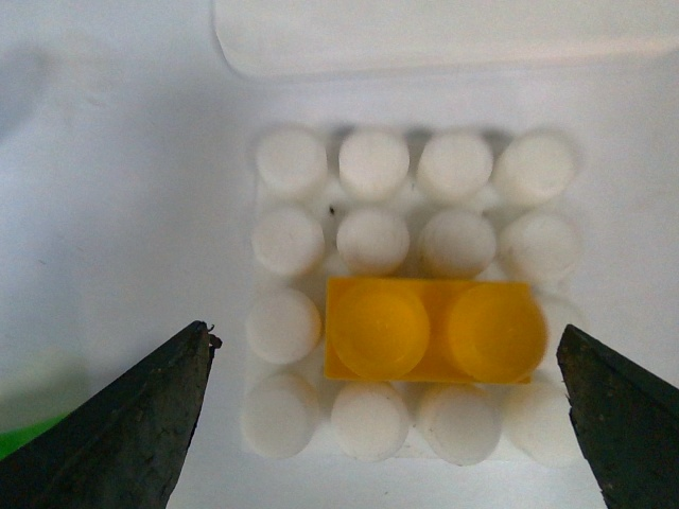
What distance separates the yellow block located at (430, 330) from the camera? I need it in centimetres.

Roughly 12.1 centimetres.

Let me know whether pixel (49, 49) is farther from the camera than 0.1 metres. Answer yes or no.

Yes.

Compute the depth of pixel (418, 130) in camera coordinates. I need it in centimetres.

Roughly 19.5 centimetres.

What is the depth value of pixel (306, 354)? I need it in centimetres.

Roughly 15.2 centimetres.

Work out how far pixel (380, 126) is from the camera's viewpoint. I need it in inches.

Roughly 7.7 inches.

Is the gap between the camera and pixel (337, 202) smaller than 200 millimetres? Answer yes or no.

Yes.

